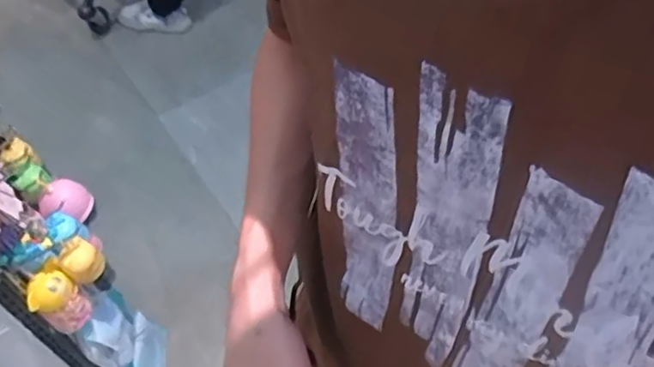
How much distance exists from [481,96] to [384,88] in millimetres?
59

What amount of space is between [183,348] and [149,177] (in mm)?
536

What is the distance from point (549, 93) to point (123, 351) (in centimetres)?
92.0

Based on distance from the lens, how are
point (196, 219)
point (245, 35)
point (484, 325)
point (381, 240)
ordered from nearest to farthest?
point (484, 325) < point (381, 240) < point (196, 219) < point (245, 35)

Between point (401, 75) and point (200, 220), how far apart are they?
1.54 metres

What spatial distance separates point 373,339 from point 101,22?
1846 mm

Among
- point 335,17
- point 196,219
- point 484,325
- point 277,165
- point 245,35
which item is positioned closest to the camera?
point 335,17

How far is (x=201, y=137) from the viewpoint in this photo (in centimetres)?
183.4

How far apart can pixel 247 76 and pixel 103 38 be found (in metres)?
0.50

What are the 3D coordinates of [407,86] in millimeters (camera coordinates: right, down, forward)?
(39, -48, 297)

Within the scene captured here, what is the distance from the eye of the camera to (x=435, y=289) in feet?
1.27

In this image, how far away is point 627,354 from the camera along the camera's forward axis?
27.3cm

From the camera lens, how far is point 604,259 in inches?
10.69

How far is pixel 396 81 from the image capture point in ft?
0.99

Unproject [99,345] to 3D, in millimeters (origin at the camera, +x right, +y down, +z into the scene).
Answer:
(-344, 244, 912)

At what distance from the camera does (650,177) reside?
0.23 m

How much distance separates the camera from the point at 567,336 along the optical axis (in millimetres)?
312

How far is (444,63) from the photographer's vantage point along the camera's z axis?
10.74 inches

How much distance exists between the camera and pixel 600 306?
283 mm

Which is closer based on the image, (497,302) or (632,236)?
(632,236)

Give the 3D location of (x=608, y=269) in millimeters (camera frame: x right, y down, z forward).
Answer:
(126, 39, 272)

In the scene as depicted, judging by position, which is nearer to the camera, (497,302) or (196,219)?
(497,302)
